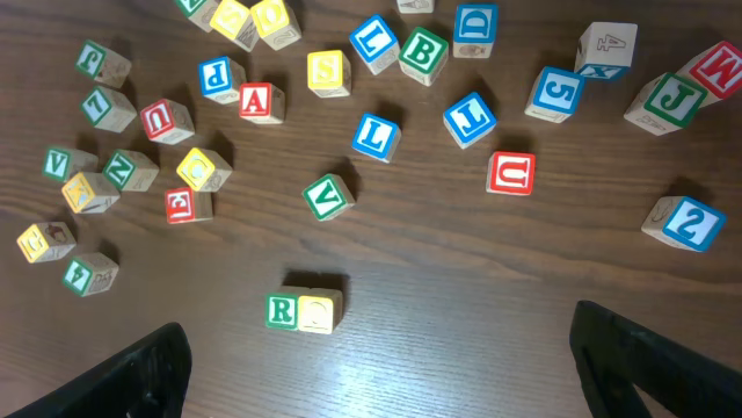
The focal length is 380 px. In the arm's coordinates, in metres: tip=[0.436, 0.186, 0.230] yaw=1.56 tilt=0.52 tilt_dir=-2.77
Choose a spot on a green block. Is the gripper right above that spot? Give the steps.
Green block: pixel (426, 47)
Where the gripper would land: (424, 261)
Offset right in the image ≈ 0.004 m
Offset up in the image ≈ 0.169 m
Image right, in the arm's axes = (cos(yaw), sin(yaw)) = (cos(1.56), sin(1.56)) = (0.011, 1.000)
Image up, in the arm's axes = (-sin(yaw), cos(yaw)) = (-1.000, 0.011)
Move = offset right * image right + offset up * image up = 0.004 * (0.011, 1.000) + 0.169 * (-1.000, 0.011) = (-0.169, 0.006) m
New position = tip + move = (0.436, 0.186) + (-0.169, 0.006) = (0.267, 0.192) m
Length of the move = sqrt((-0.169)^2 + 0.006^2) = 0.169 m
Lined up (within 0.02 m)? 0.169 >= 0.02, so no
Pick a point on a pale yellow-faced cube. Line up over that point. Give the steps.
Pale yellow-faced cube: pixel (48, 242)
Where the gripper would land: (424, 261)
Offset right in the image ≈ -0.371 m
Offset up in the image ≈ 0.010 m
Image right, in the arm's axes = (cos(yaw), sin(yaw)) = (cos(1.56), sin(1.56)) = (0.011, 1.000)
Image up, in the arm's axes = (-sin(yaw), cos(yaw)) = (-1.000, 0.011)
Move = offset right * image right + offset up * image up = -0.371 * (0.011, 1.000) + 0.010 * (-1.000, 0.011) = (-0.014, -0.371) m
New position = tip + move = (0.436, 0.186) + (-0.014, -0.371) = (0.422, -0.185) m
Length of the move = sqrt((-0.014)^2 + (-0.371)^2) = 0.371 m
Already lined up (within 0.02 m)? 0.371 >= 0.02, so no
